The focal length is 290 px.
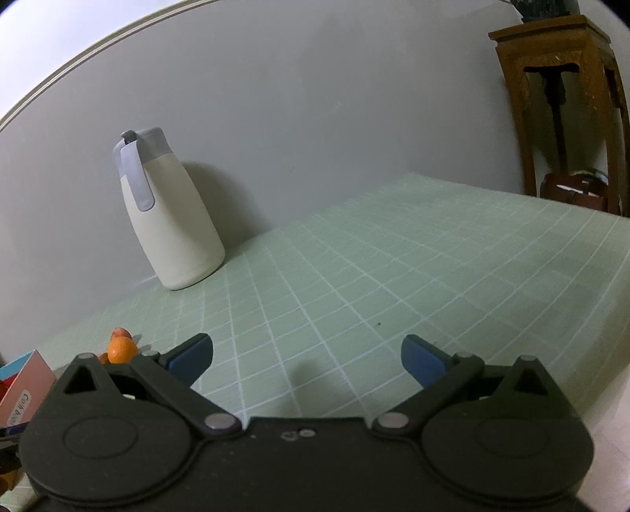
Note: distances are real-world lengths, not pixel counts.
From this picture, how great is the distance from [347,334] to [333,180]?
0.428 m

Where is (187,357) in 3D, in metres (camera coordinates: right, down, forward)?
(-0.047, 0.035, 0.106)

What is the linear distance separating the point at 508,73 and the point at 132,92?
0.873 m

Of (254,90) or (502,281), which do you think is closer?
(502,281)

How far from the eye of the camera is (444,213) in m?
0.358

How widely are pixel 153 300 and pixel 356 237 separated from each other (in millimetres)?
347

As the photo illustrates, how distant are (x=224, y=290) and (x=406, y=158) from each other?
487 millimetres

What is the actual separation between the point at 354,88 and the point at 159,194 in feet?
1.448

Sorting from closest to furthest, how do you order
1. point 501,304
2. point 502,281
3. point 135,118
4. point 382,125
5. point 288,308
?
point 501,304 < point 502,281 < point 288,308 < point 135,118 < point 382,125

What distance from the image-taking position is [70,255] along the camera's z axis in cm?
48.4

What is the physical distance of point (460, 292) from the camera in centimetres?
21.1

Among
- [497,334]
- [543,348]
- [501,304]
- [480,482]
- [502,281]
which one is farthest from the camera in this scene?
[502,281]

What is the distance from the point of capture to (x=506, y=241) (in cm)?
24.5

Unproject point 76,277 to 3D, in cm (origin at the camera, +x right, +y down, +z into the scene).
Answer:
(-51.1, 2.2, 50.1)

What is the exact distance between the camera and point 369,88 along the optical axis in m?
0.537

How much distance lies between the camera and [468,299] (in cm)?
19.9

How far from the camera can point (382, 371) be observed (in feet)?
0.572

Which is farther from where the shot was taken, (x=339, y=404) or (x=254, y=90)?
(x=254, y=90)

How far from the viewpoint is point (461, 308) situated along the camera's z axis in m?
0.195

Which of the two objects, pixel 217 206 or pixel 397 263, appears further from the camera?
pixel 217 206

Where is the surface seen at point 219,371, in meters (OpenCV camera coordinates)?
(-0.075, 0.089, 0.234)

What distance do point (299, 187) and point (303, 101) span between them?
177 millimetres

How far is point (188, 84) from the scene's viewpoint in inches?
17.77
